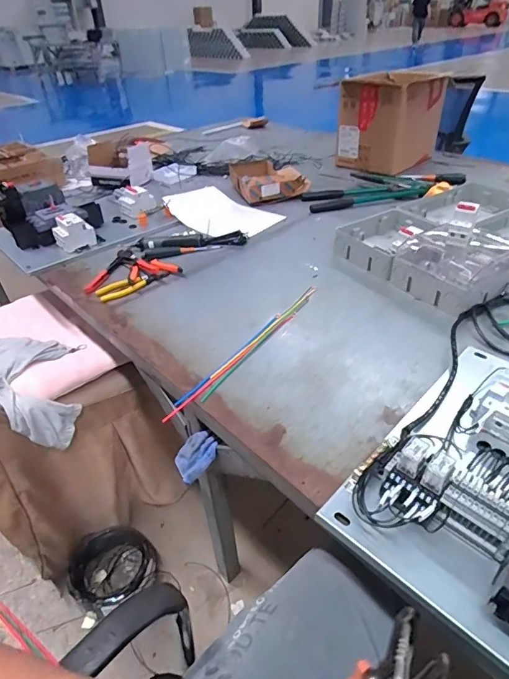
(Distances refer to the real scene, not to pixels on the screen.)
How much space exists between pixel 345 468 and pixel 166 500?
0.773 metres

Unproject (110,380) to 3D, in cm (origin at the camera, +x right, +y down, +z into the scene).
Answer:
(-31.6, 9.0, 95.0)

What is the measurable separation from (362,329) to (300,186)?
2.160 ft

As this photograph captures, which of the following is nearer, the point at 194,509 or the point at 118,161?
the point at 194,509

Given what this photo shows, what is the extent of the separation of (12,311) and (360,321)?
0.858 meters

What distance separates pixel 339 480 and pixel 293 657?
19.1 centimetres

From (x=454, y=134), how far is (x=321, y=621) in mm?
2264

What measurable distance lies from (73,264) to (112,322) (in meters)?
0.276

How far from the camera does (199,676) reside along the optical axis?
1.566 ft

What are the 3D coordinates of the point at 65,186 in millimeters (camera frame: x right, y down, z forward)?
(-628, -508, 1441)

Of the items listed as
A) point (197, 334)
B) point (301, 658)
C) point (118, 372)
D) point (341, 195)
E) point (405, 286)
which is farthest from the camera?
point (341, 195)

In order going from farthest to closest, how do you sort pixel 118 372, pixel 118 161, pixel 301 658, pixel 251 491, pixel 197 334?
pixel 118 161
pixel 251 491
pixel 118 372
pixel 197 334
pixel 301 658

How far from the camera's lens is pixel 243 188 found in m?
1.285

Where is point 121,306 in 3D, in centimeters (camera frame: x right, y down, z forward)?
(-26.4, -6.6, 86.3)

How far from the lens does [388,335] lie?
2.589ft

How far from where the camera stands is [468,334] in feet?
2.450

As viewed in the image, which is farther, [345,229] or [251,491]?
[251,491]

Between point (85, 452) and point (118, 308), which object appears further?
point (85, 452)

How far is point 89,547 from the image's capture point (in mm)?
1052

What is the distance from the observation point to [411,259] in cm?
86.6

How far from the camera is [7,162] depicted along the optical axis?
131.7 centimetres

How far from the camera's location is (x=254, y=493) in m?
1.151

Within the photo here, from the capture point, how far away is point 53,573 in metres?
0.994
